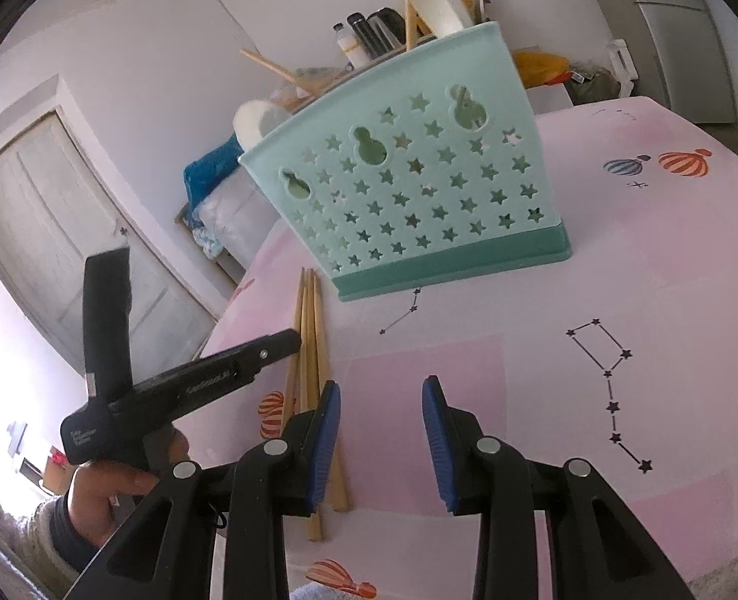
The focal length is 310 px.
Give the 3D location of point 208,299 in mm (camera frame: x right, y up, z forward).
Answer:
(-955, 13, 1675)

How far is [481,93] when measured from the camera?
0.116 metres

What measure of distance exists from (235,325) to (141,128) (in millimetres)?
1743

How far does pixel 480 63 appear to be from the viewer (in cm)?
10.5

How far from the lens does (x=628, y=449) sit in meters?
0.076

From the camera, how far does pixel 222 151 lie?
1.056m

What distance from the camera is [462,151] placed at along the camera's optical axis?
0.471 feet

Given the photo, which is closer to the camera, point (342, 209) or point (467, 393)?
point (467, 393)

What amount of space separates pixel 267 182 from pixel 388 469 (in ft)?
0.610

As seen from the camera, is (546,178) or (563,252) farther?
(563,252)

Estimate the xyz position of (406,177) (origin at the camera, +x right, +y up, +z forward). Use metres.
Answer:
(0.021, 0.069, 0.164)

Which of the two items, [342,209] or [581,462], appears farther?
[342,209]

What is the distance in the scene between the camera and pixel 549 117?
1.182ft

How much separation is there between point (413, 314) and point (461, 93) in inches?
5.39

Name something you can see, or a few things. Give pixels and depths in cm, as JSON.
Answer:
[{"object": "holder", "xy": [422, 191], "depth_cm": 16.9}, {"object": "chopsticks", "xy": [309, 343], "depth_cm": 23.1}]

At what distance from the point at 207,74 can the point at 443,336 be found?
7.835 feet

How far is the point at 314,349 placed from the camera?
22.4 centimetres

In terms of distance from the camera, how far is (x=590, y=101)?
3.812 feet
